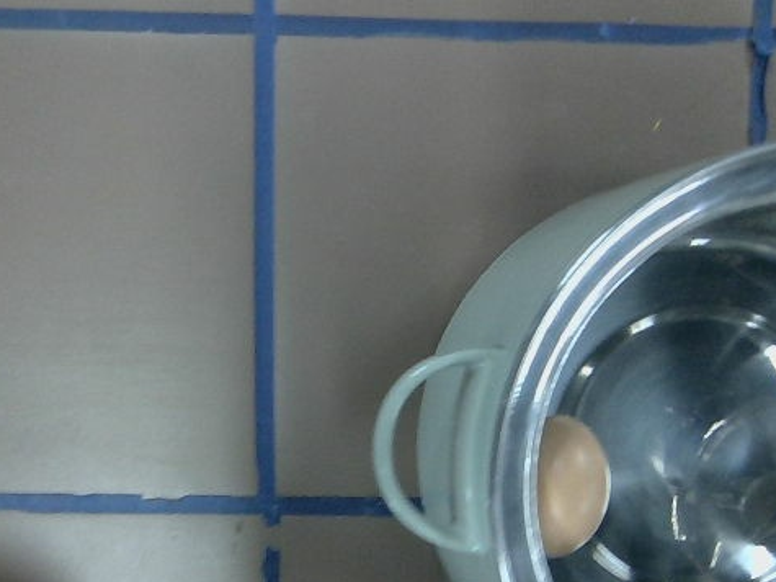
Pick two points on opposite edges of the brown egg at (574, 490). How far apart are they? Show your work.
Real span: about 5.4 cm
Edges: (574, 419), (574, 550)
Span in the image = 550 - 419 = 131 px
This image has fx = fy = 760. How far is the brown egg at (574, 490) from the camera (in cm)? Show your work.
Depth = focal length * real span / span in the image = 760 * 5.4 / 131 = 31.3 cm
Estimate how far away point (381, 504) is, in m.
0.381
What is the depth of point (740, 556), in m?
0.347
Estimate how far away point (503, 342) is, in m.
0.262
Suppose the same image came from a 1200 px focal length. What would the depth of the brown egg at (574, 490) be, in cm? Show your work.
Depth = focal length * real span / span in the image = 1200 * 5.4 / 131 = 49.5 cm
